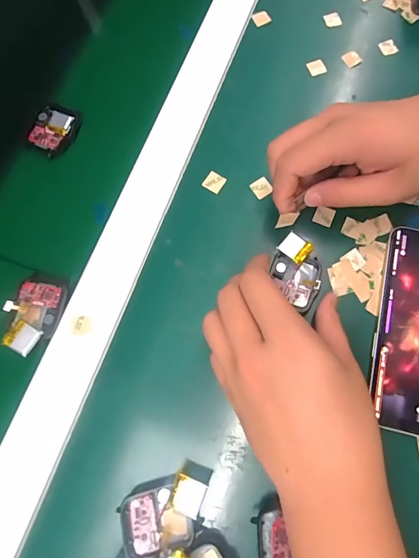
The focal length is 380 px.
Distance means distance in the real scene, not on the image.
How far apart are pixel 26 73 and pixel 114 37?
11.86 inches

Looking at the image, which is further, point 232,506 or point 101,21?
point 101,21

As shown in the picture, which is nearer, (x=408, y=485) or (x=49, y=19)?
(x=408, y=485)

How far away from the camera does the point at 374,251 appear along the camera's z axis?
27.9 centimetres

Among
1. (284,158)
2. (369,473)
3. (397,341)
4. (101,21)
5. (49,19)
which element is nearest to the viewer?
(369,473)

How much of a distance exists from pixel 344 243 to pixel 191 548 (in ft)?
0.733

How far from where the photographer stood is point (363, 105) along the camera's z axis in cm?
22.4

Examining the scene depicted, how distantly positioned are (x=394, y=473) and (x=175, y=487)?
0.469 ft

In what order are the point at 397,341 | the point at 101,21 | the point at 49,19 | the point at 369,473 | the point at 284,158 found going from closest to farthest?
the point at 369,473
the point at 284,158
the point at 397,341
the point at 101,21
the point at 49,19

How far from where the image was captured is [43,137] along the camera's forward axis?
339mm

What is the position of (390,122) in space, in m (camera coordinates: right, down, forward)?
(0.113, -0.098, 0.210)

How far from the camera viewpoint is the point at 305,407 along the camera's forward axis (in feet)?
0.661

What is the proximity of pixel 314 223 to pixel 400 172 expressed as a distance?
85 millimetres

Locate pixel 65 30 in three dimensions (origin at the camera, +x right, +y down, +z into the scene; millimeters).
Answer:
(-358, -636, 953)

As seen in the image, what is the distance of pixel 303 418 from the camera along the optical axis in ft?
0.662

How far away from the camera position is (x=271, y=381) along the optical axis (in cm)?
20.7

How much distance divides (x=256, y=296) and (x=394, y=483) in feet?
0.514

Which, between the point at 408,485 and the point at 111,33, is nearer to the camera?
the point at 408,485

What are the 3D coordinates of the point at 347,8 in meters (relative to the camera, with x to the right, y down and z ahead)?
(0.136, -0.269, 0.327)

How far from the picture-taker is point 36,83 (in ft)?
3.393

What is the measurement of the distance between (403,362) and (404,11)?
0.331m

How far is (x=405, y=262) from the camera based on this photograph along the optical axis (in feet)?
0.880

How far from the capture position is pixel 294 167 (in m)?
0.226
